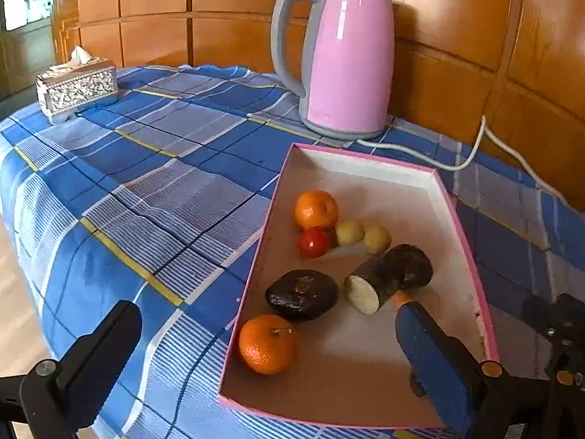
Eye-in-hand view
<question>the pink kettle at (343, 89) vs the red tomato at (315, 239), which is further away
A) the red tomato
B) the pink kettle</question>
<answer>B)</answer>
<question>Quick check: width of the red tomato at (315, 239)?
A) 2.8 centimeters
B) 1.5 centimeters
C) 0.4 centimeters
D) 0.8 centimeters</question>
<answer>A)</answer>
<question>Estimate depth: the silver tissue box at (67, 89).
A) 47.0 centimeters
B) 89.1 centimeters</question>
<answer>A)</answer>
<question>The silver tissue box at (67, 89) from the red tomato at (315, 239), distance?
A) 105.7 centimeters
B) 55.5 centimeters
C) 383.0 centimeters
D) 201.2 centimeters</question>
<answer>B)</answer>
